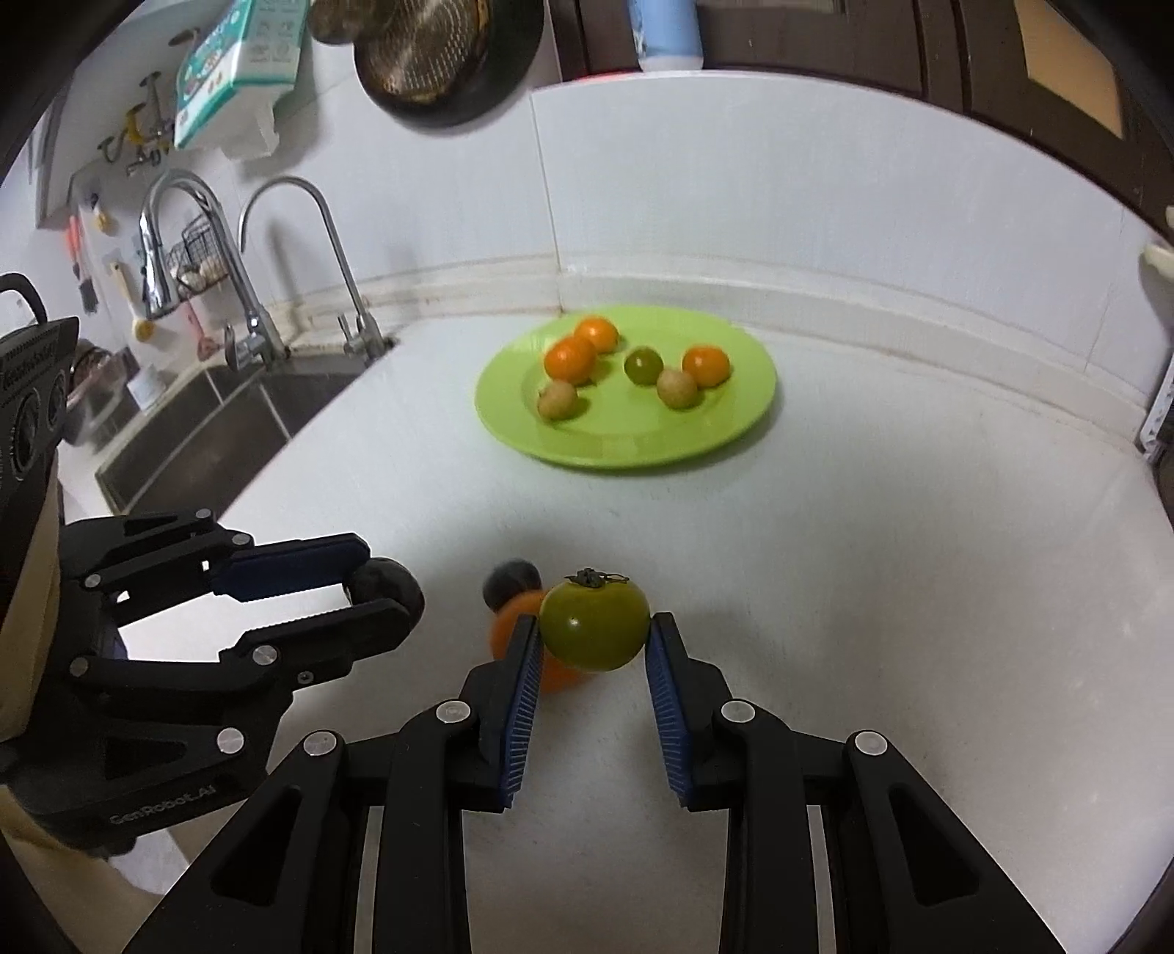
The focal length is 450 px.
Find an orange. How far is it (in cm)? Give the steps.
Location: (703, 362)
Edges: (689, 348), (724, 381)
Size in pixels = √((724 - 689)² + (381 - 348)²) = 48 px
Physical size ≈ 3.3 cm
Depth = focal length × physical size / size in pixels = 450 × 3.3 / 48 = 30.9 cm
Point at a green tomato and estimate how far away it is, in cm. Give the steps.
Location: (593, 621)
Edges: (540, 608), (647, 633)
Size in pixels = √((647 - 540)² + (633 - 608)²) = 110 px
Physical size ≈ 2.8 cm
Depth = focal length × physical size / size in pixels = 450 × 2.8 / 110 = 11.5 cm
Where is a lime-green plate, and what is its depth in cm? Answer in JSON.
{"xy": [621, 425], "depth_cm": 29.1}
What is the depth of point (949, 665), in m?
0.153
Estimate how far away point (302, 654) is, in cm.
9.6
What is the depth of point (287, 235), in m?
0.484
